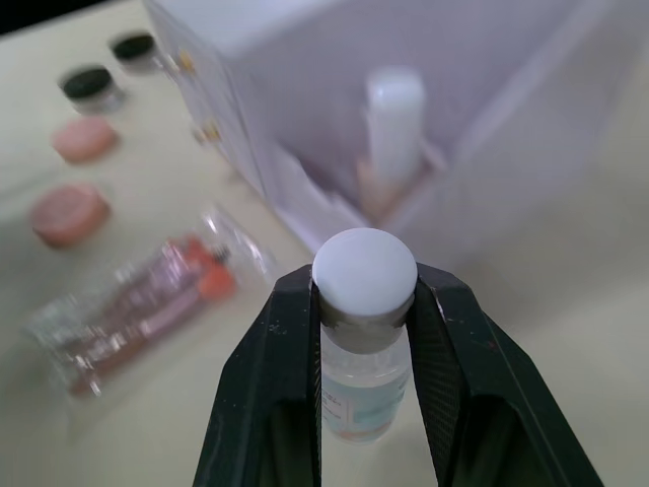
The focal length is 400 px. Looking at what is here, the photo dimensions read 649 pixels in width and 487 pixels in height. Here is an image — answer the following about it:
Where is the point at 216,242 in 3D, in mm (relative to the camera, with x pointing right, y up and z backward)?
(-76, -2, -279)

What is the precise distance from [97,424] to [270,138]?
0.184m

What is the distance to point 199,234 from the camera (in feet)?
0.941

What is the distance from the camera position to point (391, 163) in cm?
17.3

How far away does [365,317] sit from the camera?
0.079m

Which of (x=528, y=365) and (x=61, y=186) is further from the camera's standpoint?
(x=61, y=186)

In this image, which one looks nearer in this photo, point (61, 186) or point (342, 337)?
point (342, 337)

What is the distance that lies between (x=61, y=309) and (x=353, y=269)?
0.830 feet

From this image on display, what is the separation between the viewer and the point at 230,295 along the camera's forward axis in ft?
0.818

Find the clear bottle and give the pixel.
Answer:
[363, 336]

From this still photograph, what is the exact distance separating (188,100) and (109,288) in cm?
15.0

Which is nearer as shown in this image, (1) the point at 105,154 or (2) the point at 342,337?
(2) the point at 342,337

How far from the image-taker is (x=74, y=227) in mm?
295

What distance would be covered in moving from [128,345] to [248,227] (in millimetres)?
107

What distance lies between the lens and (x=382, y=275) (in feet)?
0.275

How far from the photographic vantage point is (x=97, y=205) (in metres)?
0.315

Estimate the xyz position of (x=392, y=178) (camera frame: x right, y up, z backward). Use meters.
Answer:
(0.030, 0.028, -0.177)

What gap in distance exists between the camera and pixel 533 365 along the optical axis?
62 millimetres
